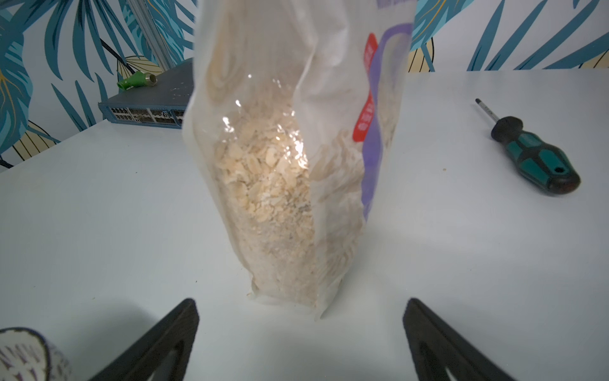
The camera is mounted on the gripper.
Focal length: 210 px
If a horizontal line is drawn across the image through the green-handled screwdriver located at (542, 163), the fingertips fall below it.
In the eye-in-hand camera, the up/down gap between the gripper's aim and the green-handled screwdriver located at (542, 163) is 2.3 centimetres up.
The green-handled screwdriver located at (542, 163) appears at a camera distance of 18.4 centimetres.
